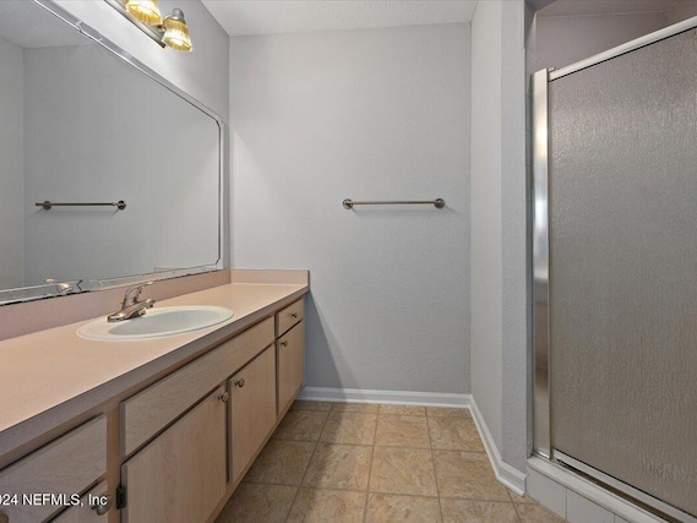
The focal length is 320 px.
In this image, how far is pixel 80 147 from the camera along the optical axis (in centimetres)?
119

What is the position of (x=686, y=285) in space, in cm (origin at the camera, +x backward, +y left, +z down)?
(-95, -108, 8)

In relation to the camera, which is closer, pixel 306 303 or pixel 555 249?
pixel 555 249

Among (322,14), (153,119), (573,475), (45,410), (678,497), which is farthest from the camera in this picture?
(322,14)

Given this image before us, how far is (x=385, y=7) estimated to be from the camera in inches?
70.3

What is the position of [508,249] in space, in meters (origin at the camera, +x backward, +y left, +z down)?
(-1.31, -0.69, -0.05)

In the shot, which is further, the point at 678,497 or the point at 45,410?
the point at 678,497

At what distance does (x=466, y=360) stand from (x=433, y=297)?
1.48ft

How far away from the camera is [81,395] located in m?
0.60

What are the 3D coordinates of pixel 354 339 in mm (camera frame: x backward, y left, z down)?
(-2043, -47, 508)

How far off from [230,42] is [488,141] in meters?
1.77

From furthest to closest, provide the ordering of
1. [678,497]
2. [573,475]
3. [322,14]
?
1. [322,14]
2. [573,475]
3. [678,497]

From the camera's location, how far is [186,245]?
1.78 metres

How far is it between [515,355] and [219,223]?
1.81m

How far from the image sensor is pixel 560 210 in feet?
3.96

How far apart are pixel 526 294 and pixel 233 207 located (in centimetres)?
179

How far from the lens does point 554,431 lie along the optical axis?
1.23 meters

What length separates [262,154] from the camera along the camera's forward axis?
2.08 m

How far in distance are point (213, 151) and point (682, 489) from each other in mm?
2568

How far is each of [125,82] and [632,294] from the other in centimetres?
215

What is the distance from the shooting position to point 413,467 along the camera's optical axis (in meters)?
1.44

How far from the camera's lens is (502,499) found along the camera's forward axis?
1.25 meters
